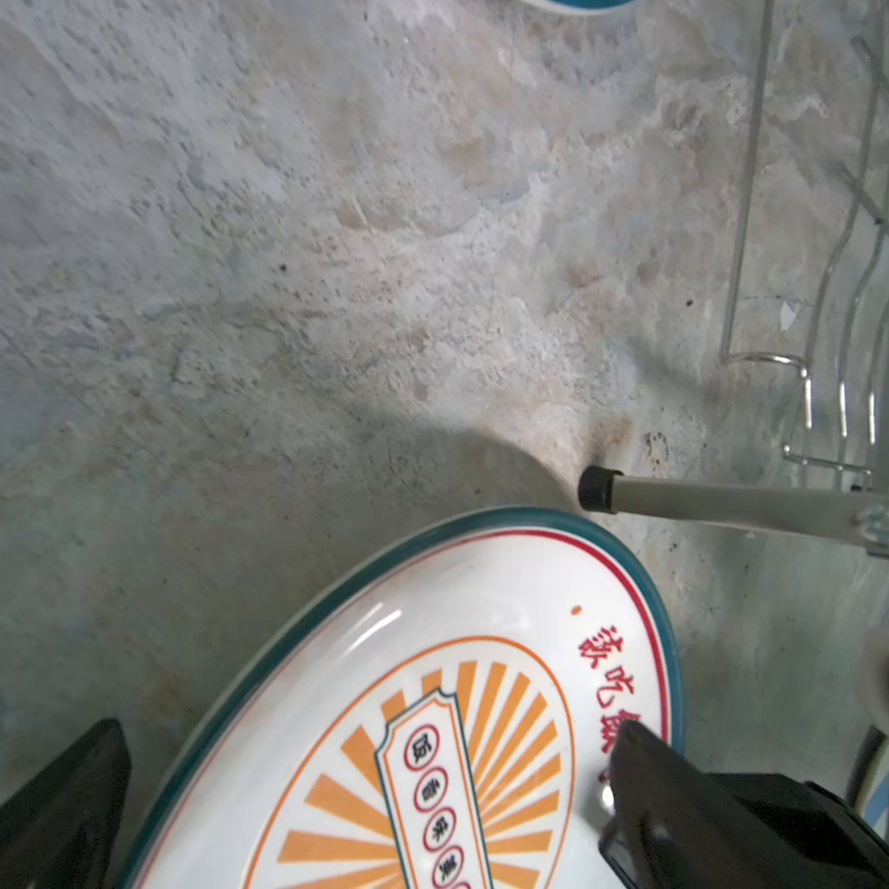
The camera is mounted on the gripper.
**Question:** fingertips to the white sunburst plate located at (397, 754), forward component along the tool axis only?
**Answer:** Around 2.4 cm.

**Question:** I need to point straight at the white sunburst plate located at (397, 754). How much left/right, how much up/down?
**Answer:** Right 0.8 cm, down 3.9 cm.

